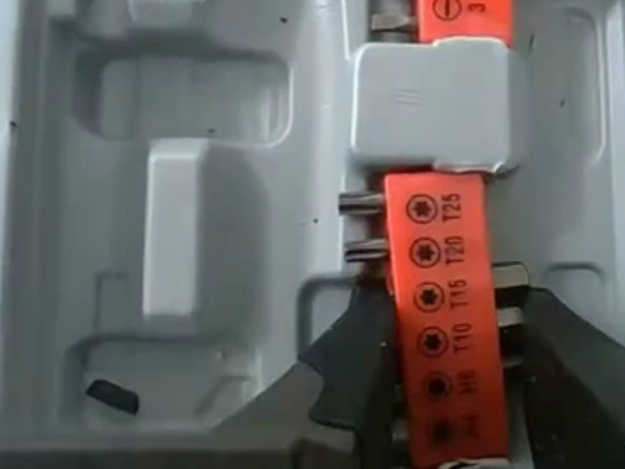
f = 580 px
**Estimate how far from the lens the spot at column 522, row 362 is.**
~89 millimeters

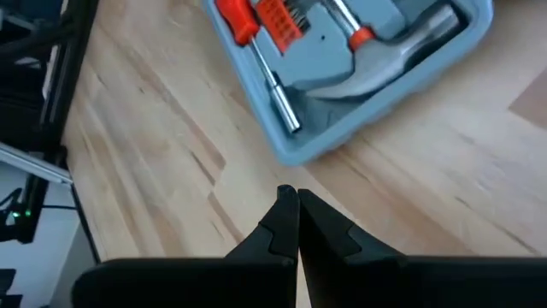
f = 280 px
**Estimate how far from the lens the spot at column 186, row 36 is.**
~277 millimeters

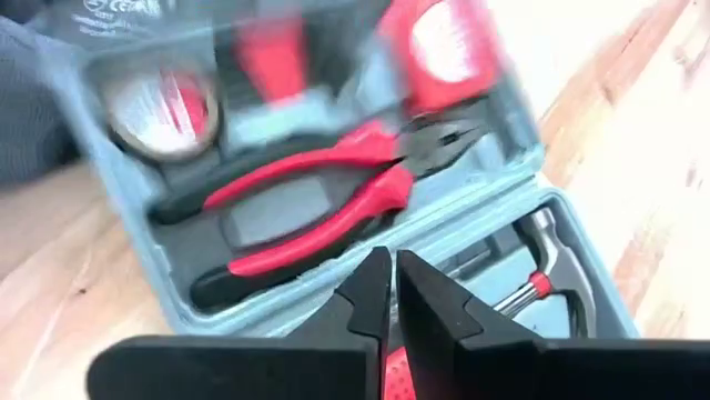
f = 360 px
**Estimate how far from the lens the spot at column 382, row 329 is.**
~63 millimeters

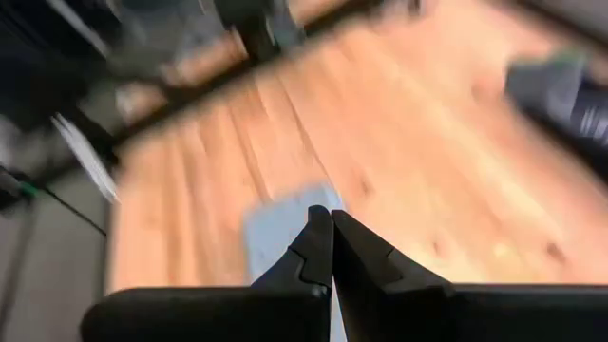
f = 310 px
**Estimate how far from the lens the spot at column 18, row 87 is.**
~514 millimeters

